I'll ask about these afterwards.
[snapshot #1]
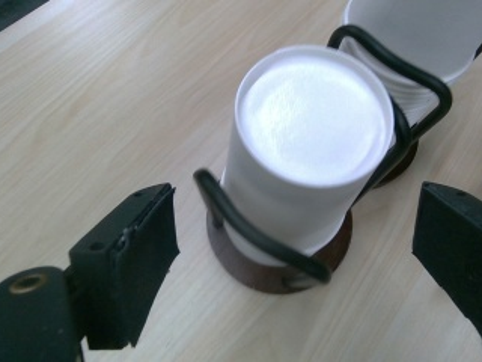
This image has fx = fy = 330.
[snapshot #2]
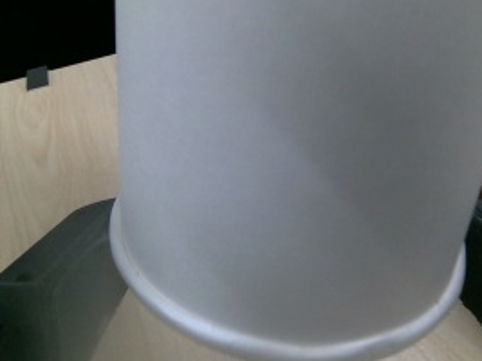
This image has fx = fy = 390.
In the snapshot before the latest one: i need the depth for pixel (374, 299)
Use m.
0.229 m

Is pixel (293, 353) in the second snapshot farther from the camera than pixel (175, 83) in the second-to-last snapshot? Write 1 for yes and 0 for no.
0

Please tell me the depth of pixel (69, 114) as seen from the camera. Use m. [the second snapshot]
0.333 m

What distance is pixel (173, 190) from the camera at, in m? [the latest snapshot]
0.060 m

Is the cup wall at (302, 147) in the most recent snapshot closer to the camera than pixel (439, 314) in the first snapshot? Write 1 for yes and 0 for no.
1

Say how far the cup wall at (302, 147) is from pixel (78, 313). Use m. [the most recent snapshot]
0.049 m

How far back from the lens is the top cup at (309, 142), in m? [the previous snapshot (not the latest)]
0.112 m

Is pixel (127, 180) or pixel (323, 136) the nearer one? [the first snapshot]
pixel (323, 136)

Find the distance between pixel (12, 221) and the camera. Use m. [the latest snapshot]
0.242 m

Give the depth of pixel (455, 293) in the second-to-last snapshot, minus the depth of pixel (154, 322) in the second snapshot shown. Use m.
-0.103 m

